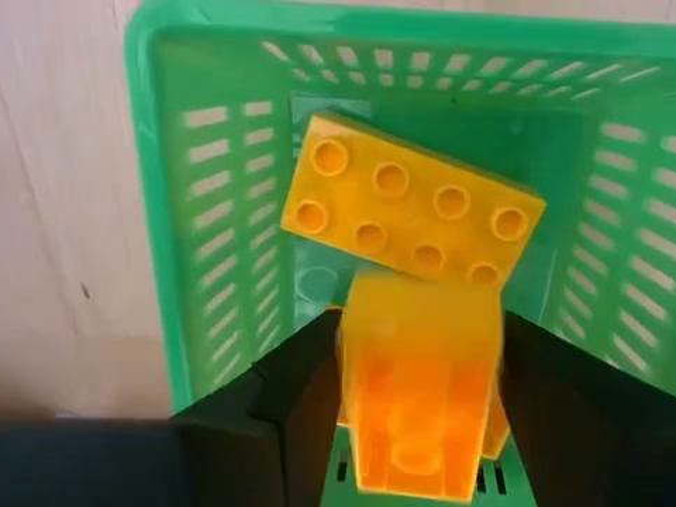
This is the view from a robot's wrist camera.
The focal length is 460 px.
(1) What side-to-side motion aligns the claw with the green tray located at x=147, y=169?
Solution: I'd say 5.4 cm to the left.
